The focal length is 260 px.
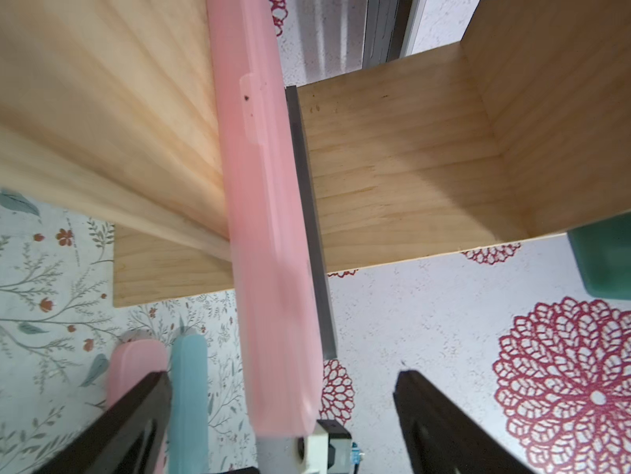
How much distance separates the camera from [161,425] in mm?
86

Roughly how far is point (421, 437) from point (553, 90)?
0.730ft

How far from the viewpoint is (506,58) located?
22.4cm

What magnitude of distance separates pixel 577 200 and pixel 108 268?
405 mm

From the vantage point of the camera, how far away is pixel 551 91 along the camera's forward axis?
193 millimetres

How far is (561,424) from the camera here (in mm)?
616

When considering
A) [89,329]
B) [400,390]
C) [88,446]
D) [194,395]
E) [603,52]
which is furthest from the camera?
[194,395]

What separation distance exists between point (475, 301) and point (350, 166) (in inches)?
22.84

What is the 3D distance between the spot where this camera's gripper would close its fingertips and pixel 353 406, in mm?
671

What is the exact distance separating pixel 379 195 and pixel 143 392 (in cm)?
22.1

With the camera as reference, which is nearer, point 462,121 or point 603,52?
point 603,52

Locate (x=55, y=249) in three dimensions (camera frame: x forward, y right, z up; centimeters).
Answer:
(21.4, -23.2, -1.0)

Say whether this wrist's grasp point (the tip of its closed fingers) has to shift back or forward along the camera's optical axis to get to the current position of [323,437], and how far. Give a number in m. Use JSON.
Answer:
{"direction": "forward", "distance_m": 0.141}

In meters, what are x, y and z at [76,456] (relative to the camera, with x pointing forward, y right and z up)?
(0.056, -0.055, -0.047)

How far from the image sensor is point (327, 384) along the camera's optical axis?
68.0 centimetres

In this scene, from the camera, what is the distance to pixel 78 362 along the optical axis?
0.22 m

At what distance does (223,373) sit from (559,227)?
19.78 inches

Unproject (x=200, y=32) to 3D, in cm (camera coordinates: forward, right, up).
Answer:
(9.7, -4.4, 7.4)

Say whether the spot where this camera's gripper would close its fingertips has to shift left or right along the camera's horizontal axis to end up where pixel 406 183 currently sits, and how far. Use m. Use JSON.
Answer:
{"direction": "right", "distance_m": 0.090}

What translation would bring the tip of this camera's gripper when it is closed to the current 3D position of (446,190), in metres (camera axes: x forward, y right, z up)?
(0.148, 0.122, 0.088)

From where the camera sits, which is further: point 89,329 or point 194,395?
point 194,395

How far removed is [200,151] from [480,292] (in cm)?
74.7

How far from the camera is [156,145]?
0.06 metres

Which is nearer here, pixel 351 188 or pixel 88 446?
pixel 88 446

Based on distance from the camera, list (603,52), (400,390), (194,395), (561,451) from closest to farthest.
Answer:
1. (400,390)
2. (603,52)
3. (194,395)
4. (561,451)

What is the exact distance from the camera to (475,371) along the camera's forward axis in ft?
2.13

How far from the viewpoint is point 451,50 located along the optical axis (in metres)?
0.26
